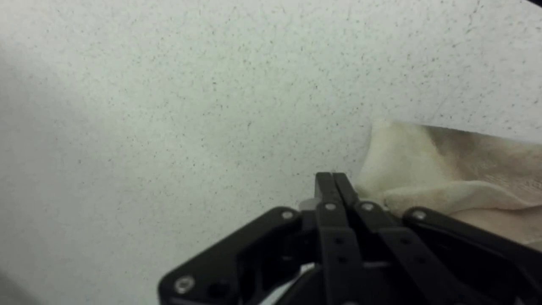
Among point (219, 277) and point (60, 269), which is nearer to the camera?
point (219, 277)

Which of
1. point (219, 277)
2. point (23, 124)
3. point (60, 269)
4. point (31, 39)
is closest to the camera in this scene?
point (219, 277)

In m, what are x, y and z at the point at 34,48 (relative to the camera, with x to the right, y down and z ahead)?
(-0.258, -0.114, 0.339)

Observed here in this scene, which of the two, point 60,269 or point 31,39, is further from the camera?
point 60,269

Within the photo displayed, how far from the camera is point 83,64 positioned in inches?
12.83

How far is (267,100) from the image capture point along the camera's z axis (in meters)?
0.28

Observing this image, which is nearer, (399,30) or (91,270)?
(399,30)

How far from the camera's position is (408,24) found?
23.0 cm

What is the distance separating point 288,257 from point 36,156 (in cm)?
39.3

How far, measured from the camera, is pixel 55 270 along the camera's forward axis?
42.2cm

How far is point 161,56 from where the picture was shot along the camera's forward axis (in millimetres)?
296

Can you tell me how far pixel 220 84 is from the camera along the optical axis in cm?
28.6

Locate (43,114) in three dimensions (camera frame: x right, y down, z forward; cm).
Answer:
(-26.5, -4.5, 36.0)

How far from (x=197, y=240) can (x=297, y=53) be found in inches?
8.71

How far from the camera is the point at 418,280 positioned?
0.08m

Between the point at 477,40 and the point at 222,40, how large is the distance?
7.80 inches

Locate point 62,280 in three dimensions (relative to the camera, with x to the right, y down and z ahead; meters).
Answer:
(-0.286, 0.174, 0.423)

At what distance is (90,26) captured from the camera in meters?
0.31

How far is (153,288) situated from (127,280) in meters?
0.04

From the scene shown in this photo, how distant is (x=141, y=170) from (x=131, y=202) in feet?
0.14

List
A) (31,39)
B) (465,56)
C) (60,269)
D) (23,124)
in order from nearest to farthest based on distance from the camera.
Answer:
1. (465,56)
2. (31,39)
3. (23,124)
4. (60,269)

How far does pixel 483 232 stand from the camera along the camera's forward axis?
108mm

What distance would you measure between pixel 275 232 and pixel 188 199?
238 mm
